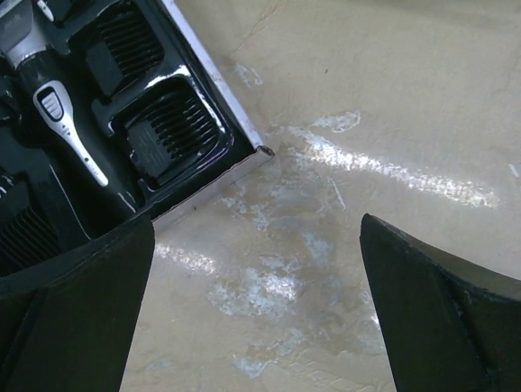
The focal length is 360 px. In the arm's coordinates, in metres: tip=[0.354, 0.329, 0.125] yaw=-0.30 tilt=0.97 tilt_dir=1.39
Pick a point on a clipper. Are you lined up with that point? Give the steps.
Clipper: pixel (43, 95)
Where the gripper would land if lowered vertically: (282, 217)
Offset right in the picture ≈ -0.149 m
Offset up in the picture ≈ 0.079 m
Picture right, in the arm's axes = (cos(yaw), sin(yaw)) = (cos(-0.30), sin(-0.30)) = (0.955, -0.296)
Picture up, in the arm's axes = (-sin(yaw), cos(yaw)) = (0.296, 0.955)
Move = offset right × picture right + offset up × picture up = -0.149 × (0.955, -0.296) + 0.079 × (0.296, 0.955) = (-0.119, 0.120) m
New position = tip + move = (0.354, 0.329) + (-0.119, 0.120) = (0.235, 0.449) m
Length of the move = √((-0.119)² + 0.120²) = 0.169 m
Lined up (within 0.02 m)? 0.169 ≥ 0.02, so no
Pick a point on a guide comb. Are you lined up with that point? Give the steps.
Guide comb: pixel (172, 128)
Where the gripper would land if lowered vertically: (282, 217)
Offset right in the picture ≈ -0.062 m
Offset up in the picture ≈ 0.054 m
Picture right, in the arm's axes = (cos(yaw), sin(yaw)) = (cos(-0.30), sin(-0.30)) = (0.955, -0.296)
Picture up, in the arm's axes = (-sin(yaw), cos(yaw)) = (0.296, 0.955)
Move = offset right × picture right + offset up × picture up = -0.062 × (0.955, -0.296) + 0.054 × (0.296, 0.955) = (-0.043, 0.070) m
New position = tip + move = (0.354, 0.329) + (-0.043, 0.070) = (0.311, 0.399) m
Length of the move = √((-0.043)² + 0.070²) = 0.082 m
Lined up (within 0.02 m)? 0.082 ≥ 0.02, so no
